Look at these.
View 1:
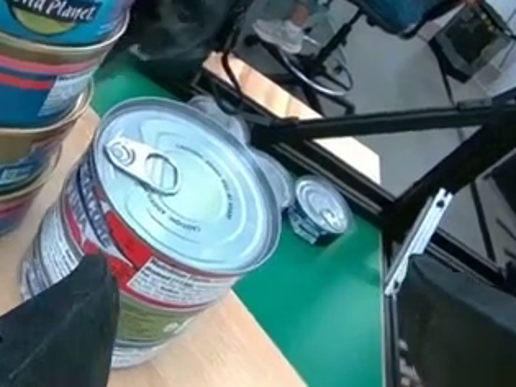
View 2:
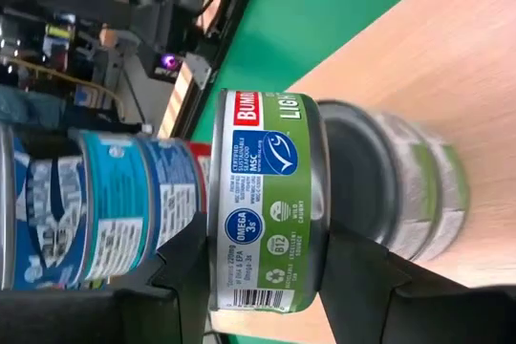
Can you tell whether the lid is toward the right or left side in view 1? Left.
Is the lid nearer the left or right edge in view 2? Right.
